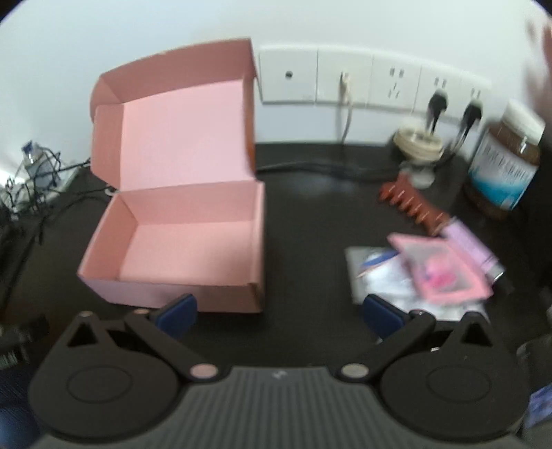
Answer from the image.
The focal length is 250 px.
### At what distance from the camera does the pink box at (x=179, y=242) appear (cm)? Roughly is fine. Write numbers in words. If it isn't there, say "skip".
twenty-eight centimetres

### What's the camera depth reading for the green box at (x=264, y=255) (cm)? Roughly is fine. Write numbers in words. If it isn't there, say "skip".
skip

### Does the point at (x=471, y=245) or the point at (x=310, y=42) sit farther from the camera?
the point at (x=310, y=42)

